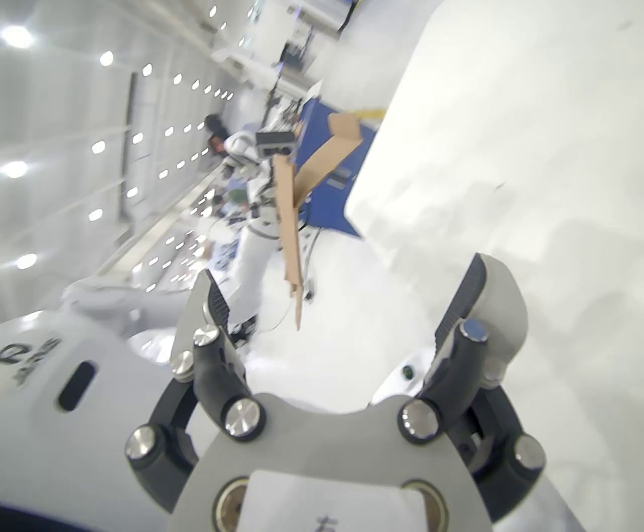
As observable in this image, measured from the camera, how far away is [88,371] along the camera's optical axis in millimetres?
268

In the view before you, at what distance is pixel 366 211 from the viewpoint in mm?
627

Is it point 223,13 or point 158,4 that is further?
point 223,13

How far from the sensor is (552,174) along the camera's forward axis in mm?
265

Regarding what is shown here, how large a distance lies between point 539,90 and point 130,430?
662 mm

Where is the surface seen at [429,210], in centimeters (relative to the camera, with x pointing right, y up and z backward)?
(17.0, 7.7, -42.4)

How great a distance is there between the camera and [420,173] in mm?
474

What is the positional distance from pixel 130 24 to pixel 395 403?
21.574 feet

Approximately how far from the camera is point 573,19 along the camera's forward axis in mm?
269

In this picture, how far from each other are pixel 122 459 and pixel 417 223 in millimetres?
526

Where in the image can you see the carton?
[292, 221]

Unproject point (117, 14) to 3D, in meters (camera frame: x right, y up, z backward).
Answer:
(-3.601, 3.971, -3.392)

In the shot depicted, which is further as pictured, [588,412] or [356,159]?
[356,159]

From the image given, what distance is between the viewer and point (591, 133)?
237 millimetres

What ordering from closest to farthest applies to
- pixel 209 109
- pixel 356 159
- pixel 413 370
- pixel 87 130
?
pixel 413 370
pixel 356 159
pixel 87 130
pixel 209 109

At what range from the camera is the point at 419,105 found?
542mm

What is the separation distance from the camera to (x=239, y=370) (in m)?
0.08
